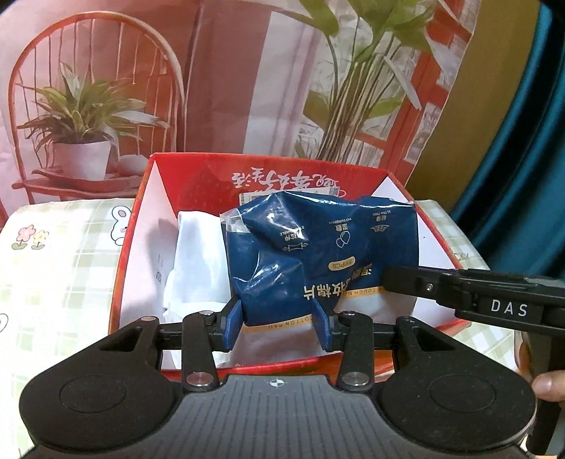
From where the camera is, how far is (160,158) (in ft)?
0.825

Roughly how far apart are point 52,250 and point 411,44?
0.660m

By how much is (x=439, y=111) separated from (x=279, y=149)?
0.353 meters

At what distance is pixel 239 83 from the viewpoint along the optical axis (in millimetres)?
369

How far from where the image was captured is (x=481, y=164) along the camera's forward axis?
0.558m

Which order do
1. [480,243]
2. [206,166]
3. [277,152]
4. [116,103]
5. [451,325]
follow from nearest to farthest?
[451,325], [206,166], [116,103], [277,152], [480,243]

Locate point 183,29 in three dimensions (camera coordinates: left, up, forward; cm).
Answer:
(14.0, 31.1, 28.4)

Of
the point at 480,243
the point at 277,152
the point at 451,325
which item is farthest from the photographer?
the point at 480,243

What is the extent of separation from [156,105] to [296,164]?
0.270 metres

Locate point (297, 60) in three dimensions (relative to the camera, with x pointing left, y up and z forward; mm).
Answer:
(-32, 282, 352)

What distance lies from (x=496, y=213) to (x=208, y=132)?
76.4 centimetres

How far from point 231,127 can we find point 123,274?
1.147 feet

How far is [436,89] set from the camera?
395 millimetres

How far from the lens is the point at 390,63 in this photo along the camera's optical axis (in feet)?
1.171

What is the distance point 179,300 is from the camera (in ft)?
0.642

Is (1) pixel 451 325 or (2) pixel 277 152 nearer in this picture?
(1) pixel 451 325

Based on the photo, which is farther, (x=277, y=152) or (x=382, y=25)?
(x=277, y=152)

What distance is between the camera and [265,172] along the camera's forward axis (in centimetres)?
29.4

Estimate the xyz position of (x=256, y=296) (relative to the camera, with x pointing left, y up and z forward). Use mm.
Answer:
(11, -28, 129)

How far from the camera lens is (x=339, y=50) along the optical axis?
34.1 cm

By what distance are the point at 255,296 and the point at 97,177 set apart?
489 millimetres

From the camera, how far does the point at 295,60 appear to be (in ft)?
1.151

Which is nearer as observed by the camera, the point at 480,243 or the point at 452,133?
the point at 452,133
